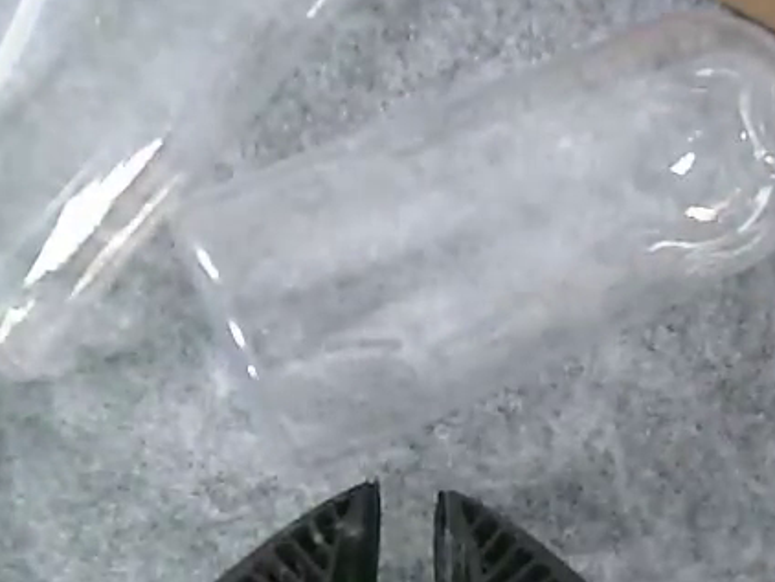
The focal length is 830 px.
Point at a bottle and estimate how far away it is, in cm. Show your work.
Position in the image: (386, 278)
Edge pixels: (498, 80), (598, 325)
Size in pixels = √((598 − 498)² + (325 − 80)²) = 265 px
Actual size ≈ 4.7 cm
Depth = focal length × actual size ÷ size in pixels = 830 × 4.7 ÷ 265 = 14.7 cm
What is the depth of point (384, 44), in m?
0.146
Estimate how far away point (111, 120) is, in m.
0.137
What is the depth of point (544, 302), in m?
0.144
